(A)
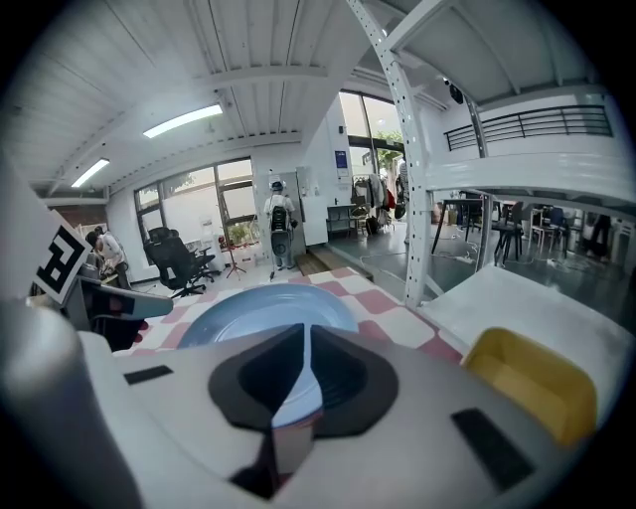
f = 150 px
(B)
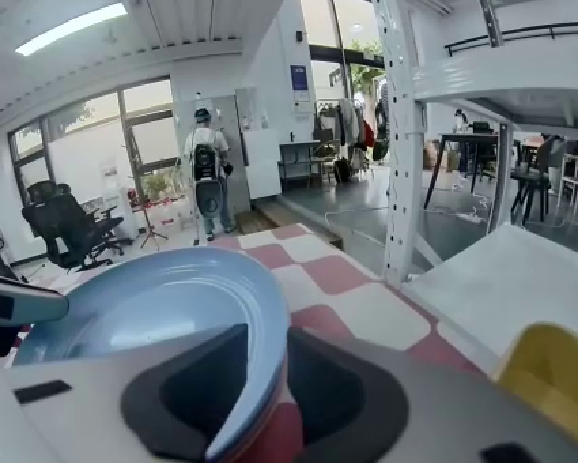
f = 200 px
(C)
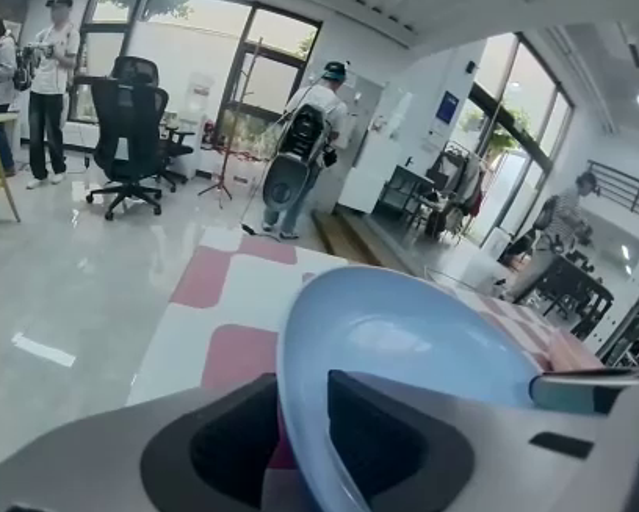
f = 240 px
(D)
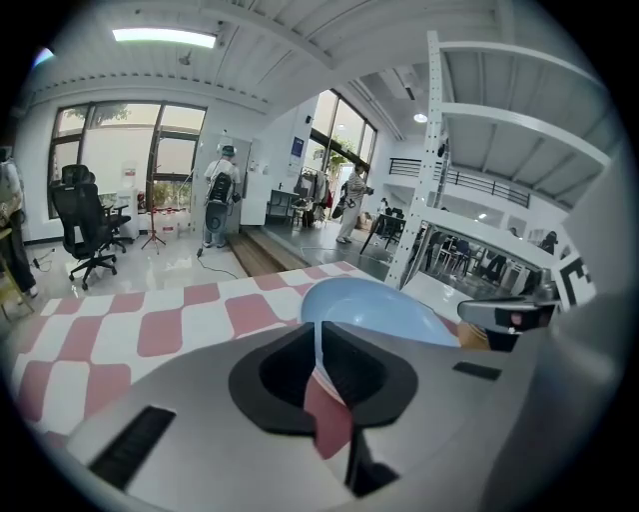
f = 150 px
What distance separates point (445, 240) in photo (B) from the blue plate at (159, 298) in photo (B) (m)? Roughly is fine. approx. 1.7 m
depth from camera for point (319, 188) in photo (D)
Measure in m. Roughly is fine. approx. 4.0 m
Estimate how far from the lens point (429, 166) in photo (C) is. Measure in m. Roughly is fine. approx. 3.6 m
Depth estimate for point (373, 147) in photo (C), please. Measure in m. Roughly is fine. approx. 2.8 m
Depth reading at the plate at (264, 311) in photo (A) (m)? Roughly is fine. approx. 0.3 m
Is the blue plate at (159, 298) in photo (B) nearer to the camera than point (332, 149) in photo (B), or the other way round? the blue plate at (159, 298) in photo (B)
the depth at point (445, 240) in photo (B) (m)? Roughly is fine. approx. 1.4 m
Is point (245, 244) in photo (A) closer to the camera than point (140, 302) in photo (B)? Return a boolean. false
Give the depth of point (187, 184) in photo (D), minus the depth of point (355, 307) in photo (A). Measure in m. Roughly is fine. 2.0 m
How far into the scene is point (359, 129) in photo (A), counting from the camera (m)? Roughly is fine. approx. 3.6 m
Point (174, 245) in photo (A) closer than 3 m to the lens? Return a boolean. true
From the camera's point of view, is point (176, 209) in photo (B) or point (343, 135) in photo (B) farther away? point (343, 135) in photo (B)
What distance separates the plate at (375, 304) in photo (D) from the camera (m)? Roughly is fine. approx. 0.3 m
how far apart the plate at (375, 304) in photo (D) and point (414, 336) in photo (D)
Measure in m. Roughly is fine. approx. 0.1 m
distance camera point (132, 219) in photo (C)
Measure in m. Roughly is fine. approx. 1.5 m
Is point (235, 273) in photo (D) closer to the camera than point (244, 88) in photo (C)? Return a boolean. true
